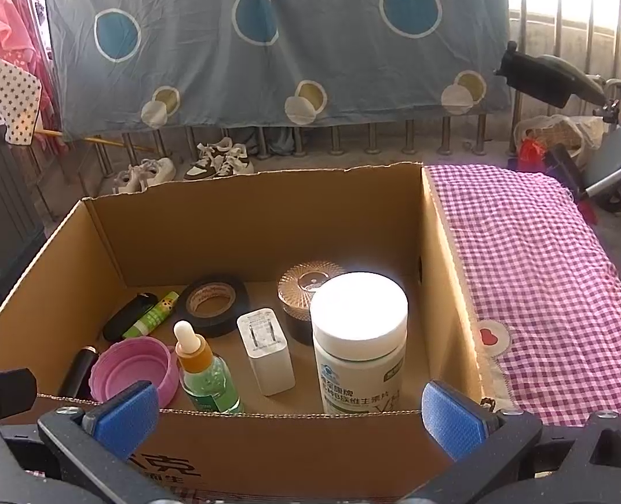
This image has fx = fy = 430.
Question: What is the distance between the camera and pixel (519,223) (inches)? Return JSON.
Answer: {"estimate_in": 16.9}

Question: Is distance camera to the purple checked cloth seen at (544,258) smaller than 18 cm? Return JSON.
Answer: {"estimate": false}

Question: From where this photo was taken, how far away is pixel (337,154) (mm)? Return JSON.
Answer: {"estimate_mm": 1665}

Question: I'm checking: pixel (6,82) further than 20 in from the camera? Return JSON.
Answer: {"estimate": true}

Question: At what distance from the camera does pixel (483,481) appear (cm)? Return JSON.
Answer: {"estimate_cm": 6.1}

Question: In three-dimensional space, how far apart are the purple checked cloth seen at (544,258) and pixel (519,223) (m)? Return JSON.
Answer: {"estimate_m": 0.058}

